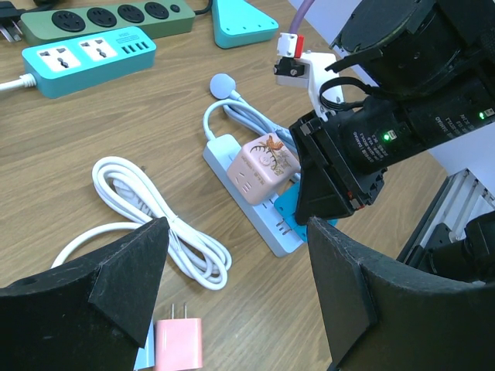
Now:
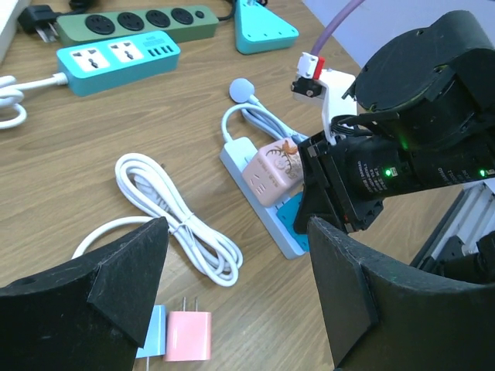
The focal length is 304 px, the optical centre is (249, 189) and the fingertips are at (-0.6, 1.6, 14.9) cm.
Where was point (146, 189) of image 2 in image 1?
[126, 194]
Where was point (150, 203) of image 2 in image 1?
[131, 208]
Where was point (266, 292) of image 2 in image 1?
[257, 292]
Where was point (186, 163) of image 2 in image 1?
[167, 164]
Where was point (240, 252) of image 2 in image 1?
[228, 253]
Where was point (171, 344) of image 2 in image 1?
[160, 355]
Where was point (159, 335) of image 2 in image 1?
[147, 346]
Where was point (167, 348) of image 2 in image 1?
[156, 359]
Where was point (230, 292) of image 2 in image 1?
[219, 295]
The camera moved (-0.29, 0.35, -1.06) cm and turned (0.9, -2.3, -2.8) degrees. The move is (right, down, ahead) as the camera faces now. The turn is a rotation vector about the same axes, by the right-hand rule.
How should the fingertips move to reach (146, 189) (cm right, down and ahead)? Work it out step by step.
Match in image 1: (126, 194)
Lens distortion: small
Corrected for the turn = (126, 194) rotated by (-0.9, 2.3, 2.8) degrees = (140, 193)
Disparity in x = 140 - 146 = -6 px, too small to triangulate
Depth ≈ 33.0 cm
Right of the camera = (x - centre x) × depth / focal length = (146 - 249) × 33.0 / 304 = -11.2 cm
Down from the camera = (y - centre y) × depth / focal length = (189 - 189) × 33.0 / 304 = 0.0 cm
Offset = (right, down, depth) - fingertips = (-11.2, 0.0, 33.0) - (-0.6, 1.6, 14.9) = (-10.6, -1.6, 18.1) cm
Between the fingers? no
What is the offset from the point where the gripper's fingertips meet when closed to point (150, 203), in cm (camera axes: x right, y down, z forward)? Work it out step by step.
Match in image 1: (131, 208)
Lens distortion: small
Corrected for the turn = (131, 208) rotated by (-0.9, 2.3, 2.8) degrees = (144, 207)
Disparity in x = 144 - 150 = -6 px, too small to triangulate
Depth ≈ 31.9 cm
Right of the camera = (x - centre x) × depth / focal length = (150 - 249) × 31.9 / 304 = -10.4 cm
Down from the camera = (y - centre y) × depth / focal length = (203 - 189) × 31.9 / 304 = 1.5 cm
Offset = (right, down, depth) - fingertips = (-10.4, 1.5, 31.9) - (-0.6, 1.6, 14.9) = (-9.8, -0.1, 17.0) cm
Between the fingers? no
